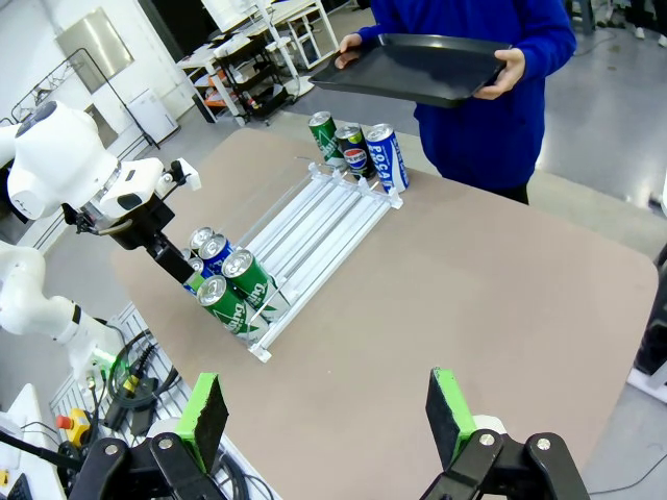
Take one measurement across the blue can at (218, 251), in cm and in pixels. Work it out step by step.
Physical size ~ 5.3 cm
Edge pixels: (205, 265), (229, 242)
Size in the image = sqrt((229 - 205)**2 + (265 - 242)**2) = 33 px
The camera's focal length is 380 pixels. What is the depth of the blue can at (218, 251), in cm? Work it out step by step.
Distance from the camera = focal length * physical size / size in the image = 380 * 5.3 / 33 = 61.0 cm
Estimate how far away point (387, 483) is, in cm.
41.2
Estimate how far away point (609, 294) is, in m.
0.444
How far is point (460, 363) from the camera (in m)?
0.477
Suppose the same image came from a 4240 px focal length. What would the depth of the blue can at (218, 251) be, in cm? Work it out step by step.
Distance from the camera = focal length * physical size / size in the image = 4240 * 5.3 / 33 = 681.0 cm
